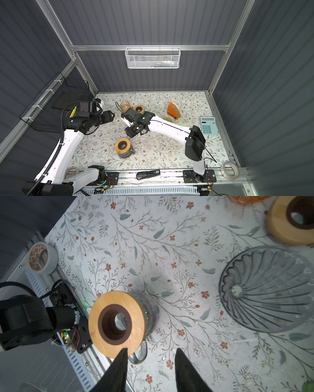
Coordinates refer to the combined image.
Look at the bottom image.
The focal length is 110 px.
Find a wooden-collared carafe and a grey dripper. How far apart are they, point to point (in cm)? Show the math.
Wooden-collared carafe: pixel (136, 313), depth ≈ 16.7 cm
Grey dripper: pixel (268, 291), depth ≈ 21.3 cm
Offset in the image plane ≈ 25.3 cm
Depth offset = 21.3 - 16.7 = 4.6 cm
Straight-line distance = sqrt(offset in the image plane^2 + depth offset^2) = sqrt(25.3^2 + 4.6^2) = 25.7 cm
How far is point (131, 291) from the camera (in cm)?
28.6
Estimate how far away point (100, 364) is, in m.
0.301
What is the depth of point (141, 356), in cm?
27.2
